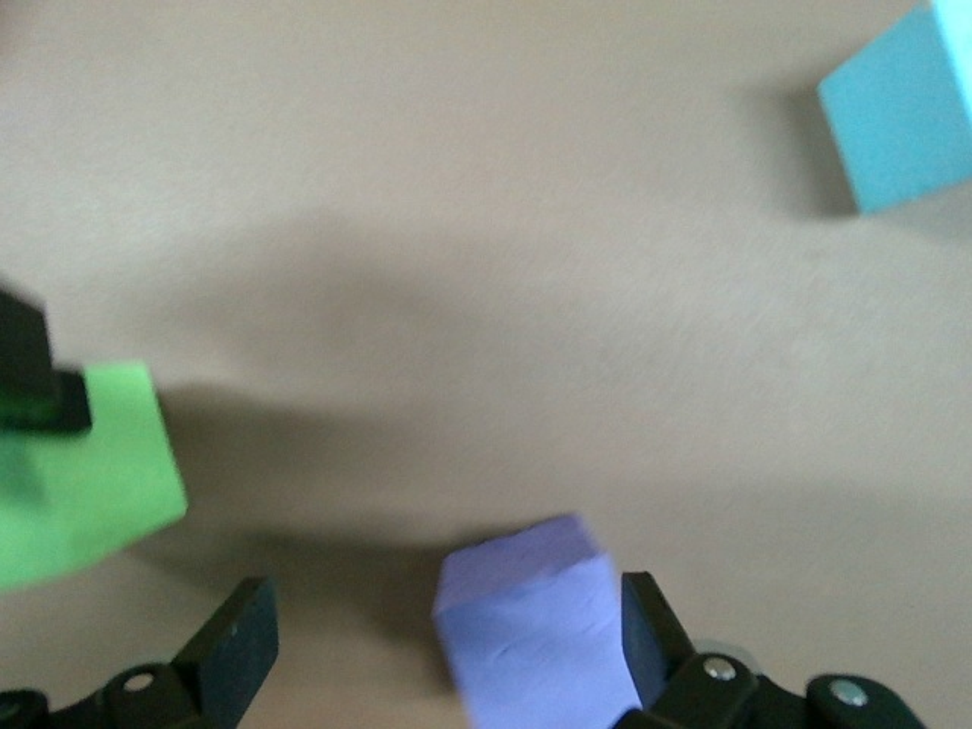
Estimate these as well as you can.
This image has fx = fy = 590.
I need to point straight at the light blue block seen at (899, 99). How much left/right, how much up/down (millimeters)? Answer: 157 millimeters to the right and 149 millimeters up
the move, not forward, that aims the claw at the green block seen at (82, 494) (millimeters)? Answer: 108 millimeters to the left and 22 millimeters up
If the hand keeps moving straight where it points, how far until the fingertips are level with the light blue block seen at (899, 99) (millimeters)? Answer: 60 millimeters
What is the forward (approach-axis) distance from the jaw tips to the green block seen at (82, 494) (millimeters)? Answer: 10 millimeters
